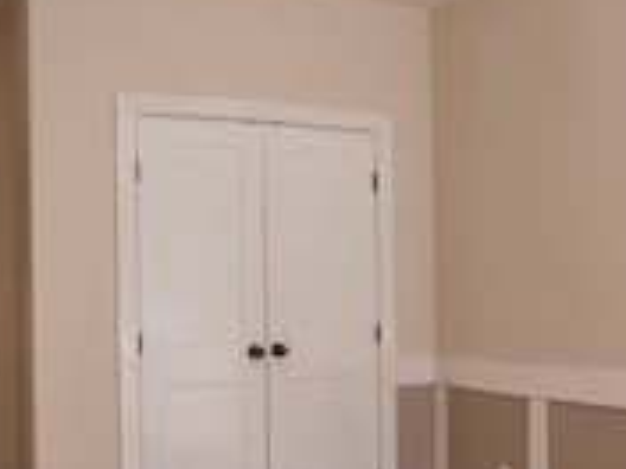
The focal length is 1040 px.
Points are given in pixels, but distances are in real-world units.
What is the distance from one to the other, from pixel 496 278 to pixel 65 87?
1.95 metres

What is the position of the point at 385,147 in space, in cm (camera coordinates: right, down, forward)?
(37, -41, 496)

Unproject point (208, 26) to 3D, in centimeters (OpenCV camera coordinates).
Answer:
(-41, -89, 468)

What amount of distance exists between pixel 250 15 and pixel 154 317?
1.38 metres

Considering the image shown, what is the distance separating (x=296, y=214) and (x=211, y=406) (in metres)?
0.93

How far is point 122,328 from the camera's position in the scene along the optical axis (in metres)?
4.50

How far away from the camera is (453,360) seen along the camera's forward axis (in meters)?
4.86

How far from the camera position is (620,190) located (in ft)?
12.6

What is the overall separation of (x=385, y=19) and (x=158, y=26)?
1056 mm

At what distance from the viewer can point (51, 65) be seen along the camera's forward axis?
14.7 feet

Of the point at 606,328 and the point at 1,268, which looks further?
the point at 1,268

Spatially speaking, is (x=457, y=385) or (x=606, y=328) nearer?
(x=606, y=328)

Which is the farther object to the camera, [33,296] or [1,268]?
[1,268]

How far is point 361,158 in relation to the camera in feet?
16.1

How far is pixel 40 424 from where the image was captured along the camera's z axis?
4.43m

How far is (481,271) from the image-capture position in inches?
183

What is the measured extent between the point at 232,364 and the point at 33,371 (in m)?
0.79

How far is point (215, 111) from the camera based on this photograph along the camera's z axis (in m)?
4.67

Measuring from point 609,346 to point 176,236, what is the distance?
1.90 metres

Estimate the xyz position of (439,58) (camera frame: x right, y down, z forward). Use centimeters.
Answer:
(62, -84, 499)

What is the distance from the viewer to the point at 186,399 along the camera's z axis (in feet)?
15.1
